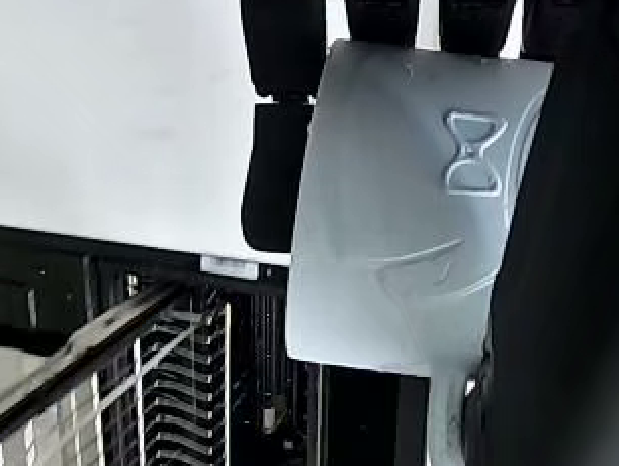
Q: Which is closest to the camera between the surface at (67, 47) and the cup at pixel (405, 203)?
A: The cup at pixel (405, 203) is nearer the lens.
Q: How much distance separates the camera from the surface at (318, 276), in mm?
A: Close to 107mm.
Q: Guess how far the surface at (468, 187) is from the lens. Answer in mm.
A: It's roughly 101mm from the lens.
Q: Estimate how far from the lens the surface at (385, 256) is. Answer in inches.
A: Estimated at 4.0in.
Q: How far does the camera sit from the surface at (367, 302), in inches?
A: Maybe 4.1in.
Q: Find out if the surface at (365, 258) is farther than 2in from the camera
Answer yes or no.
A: yes
